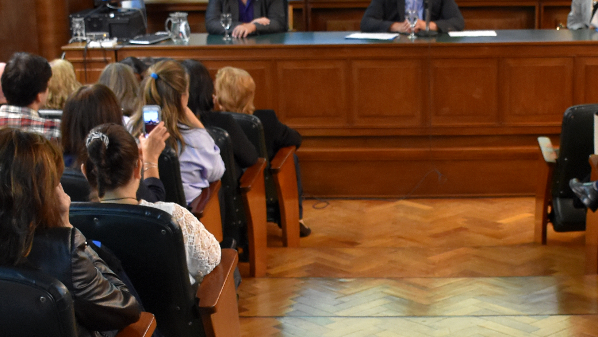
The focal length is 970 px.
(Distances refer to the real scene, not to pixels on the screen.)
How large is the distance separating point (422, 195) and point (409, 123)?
0.44 m

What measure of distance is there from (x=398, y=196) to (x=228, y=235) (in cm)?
175

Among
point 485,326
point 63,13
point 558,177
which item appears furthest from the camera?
point 63,13

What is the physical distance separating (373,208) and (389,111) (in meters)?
0.59

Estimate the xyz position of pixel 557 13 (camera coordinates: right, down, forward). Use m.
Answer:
(2.11, -1.26, 7.70)

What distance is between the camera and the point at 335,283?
4.37 meters

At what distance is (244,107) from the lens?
4669 millimetres

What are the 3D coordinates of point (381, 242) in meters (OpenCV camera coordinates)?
(0.43, 0.38, 4.97)

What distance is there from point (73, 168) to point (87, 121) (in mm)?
194

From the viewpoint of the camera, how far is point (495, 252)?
468cm

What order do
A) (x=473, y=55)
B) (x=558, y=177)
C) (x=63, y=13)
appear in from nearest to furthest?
(x=558, y=177) → (x=473, y=55) → (x=63, y=13)

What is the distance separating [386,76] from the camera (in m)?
5.67

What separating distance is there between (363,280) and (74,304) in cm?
235

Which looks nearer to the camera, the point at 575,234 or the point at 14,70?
the point at 14,70

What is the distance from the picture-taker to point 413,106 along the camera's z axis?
569cm

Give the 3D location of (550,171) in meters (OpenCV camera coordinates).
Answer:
(1.24, 0.02, 4.67)

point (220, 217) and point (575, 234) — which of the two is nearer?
point (220, 217)

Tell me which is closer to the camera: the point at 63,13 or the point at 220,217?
the point at 220,217

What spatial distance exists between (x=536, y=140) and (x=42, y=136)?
3.67 metres

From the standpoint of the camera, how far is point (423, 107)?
224 inches

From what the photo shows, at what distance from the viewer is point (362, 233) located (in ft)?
16.9

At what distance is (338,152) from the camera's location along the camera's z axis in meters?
5.79

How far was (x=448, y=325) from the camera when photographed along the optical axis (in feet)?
12.3
